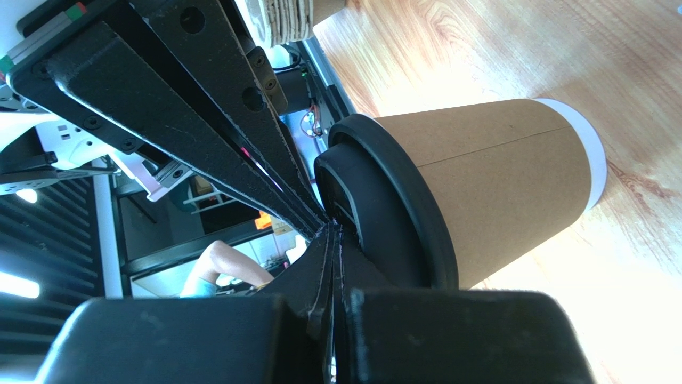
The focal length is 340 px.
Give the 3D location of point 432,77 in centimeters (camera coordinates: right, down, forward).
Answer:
(6.6, -7.8, 23.6)

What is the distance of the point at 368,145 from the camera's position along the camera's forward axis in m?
0.120

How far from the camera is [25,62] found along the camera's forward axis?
9.1cm

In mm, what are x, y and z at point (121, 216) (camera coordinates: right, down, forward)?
(-2716, 322, 4299)

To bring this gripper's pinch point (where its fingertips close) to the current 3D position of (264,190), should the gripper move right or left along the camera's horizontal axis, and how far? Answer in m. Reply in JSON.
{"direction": "left", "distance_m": 0.028}

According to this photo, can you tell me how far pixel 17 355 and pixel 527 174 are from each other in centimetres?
366.9

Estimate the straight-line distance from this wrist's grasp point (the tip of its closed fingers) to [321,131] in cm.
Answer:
40.1

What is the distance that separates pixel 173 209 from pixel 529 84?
525.6 centimetres

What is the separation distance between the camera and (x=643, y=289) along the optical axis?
0.142 metres

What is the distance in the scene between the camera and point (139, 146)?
0.448 ft

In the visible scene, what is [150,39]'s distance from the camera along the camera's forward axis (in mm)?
106

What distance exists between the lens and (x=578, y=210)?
0.475ft

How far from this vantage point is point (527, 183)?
0.415 ft

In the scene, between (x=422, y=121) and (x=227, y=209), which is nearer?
(x=422, y=121)

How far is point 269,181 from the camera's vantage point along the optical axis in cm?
13.9

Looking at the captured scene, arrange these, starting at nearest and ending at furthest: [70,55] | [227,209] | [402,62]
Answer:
[70,55] → [402,62] → [227,209]

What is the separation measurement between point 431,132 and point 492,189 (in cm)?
3.0

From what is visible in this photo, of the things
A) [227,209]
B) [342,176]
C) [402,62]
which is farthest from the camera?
[227,209]

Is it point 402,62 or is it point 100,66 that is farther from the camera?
point 402,62

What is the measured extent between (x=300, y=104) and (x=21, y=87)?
42.8cm

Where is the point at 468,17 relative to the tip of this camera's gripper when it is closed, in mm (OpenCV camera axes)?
(73, -112, 38)

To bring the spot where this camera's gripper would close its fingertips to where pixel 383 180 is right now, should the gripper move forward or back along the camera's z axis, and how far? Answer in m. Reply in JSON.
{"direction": "back", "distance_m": 0.031}

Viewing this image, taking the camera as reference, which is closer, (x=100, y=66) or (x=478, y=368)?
(x=478, y=368)

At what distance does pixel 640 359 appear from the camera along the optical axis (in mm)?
154

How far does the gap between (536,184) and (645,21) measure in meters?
0.062

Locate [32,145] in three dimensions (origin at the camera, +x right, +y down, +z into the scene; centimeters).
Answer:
(-34.0, -5.1, 38.0)

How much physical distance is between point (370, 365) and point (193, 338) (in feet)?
0.054
